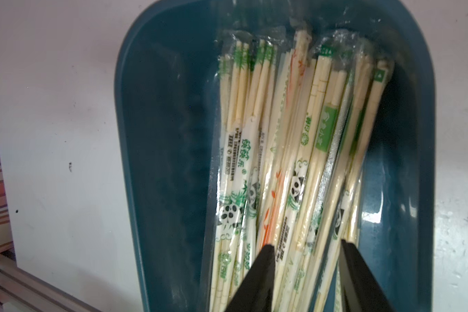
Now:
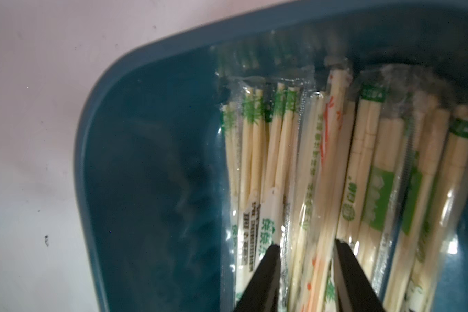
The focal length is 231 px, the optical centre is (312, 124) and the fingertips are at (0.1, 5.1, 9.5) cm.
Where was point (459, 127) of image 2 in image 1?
[375, 74]
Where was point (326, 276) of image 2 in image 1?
[287, 188]
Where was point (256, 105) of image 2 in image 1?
[243, 54]
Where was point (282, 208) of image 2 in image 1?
[258, 134]
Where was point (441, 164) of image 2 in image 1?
[366, 102]
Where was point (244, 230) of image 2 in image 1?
[228, 147]
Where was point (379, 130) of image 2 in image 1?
[329, 79]
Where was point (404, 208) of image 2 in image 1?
[342, 136]
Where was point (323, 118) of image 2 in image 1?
[290, 67]
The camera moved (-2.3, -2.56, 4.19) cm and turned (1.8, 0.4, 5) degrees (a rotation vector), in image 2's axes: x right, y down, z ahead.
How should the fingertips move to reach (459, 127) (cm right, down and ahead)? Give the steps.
In image 1: (375, 74)
Lens distortion: small
Without the rotation = (375, 74) rotated by (-1.8, -0.4, -5) degrees = (369, 76)
Shift in x = 369 − 459 = -90 px
Pixels from centre = 369 − 312 = 57 px
Depth = (focal length × move right − pixels from centre × move ahead) / shift = (231 × (-2.3) − 57 × 4.19) / (-90) = (-531.3 − 238.83) / (-90) = -770.13 / (-90) = 8.6 cm
Right of the camera = (x − centre x) × depth / focal length = (459 − 312) × 8.6 / 231 = 5.5 cm
Down from the camera = (y − centre y) × depth / focal length = (127 − 124) × 8.6 / 231 = 0.1 cm
Offset = (right, down, depth) − fingertips = (5.5, 0.1, 8.6) − (0.1, 5.1, 9.5) = (5.4, -5.0, -0.9) cm
Would closing now pinch that exact spot? no
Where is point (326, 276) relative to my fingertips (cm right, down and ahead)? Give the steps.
In image 1: (287, 188)
Lens distortion: small
Without the rotation = (287, 188) rotated by (-1.8, -0.4, -5) degrees = (291, 198)
Shift in y = 198 − 276 = -78 px
Pixels from centre = 198 − 124 = 74 px
Depth = (focal length × move down − pixels from centre × move ahead) / shift = (231 × (-2.56) − 74 × 4.19) / (-78) = (-591.36 − 310.06) / (-78) = -901.42 / (-78) = 11.6 cm
Right of the camera ≈ 0.7 cm
Down from the camera ≈ 7.1 cm
Offset = (right, down, depth) − fingertips = (0.7, 7.1, 11.6) − (0.1, 5.1, 9.5) = (0.6, 2.0, 2.1) cm
Would closing now pinch that exact spot? no
